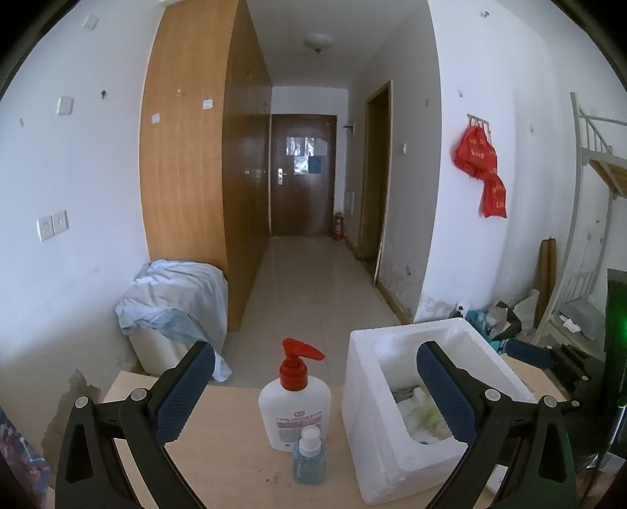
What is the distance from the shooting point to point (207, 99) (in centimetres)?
101.4

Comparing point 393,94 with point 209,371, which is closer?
point 209,371

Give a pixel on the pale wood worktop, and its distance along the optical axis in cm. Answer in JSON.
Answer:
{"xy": [220, 462], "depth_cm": 23.6}

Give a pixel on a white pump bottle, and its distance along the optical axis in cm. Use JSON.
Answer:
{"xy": [295, 407], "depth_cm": 21.5}

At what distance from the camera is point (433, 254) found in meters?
1.406

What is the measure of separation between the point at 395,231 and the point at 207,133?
1.572 metres

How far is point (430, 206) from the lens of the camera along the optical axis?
1.355m

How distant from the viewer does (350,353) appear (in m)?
0.275

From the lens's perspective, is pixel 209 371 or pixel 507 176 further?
pixel 507 176

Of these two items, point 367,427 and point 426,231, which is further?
point 426,231

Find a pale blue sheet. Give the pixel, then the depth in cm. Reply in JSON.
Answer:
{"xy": [176, 302], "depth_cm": 103.2}

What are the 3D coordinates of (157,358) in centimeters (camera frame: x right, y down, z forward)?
(-88.6, 48.5, 108.8)

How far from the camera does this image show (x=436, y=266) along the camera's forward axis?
1.440 meters

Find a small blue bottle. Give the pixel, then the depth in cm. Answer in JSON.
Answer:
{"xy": [310, 458], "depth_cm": 19.5}

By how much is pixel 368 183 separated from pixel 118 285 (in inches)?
100.23

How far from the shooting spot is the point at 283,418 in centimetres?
22.1

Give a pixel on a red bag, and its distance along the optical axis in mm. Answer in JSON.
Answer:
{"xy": [480, 168], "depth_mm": 1083}

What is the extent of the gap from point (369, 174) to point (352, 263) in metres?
1.090

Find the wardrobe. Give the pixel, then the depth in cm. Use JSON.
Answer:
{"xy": [188, 157], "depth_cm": 114.5}

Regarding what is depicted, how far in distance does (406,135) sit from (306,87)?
8.122 feet

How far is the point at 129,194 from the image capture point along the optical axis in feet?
3.471

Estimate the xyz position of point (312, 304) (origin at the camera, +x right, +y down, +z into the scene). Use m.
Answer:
(-0.018, 0.271, 2.067)

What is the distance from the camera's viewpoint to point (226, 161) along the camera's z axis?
127.5cm
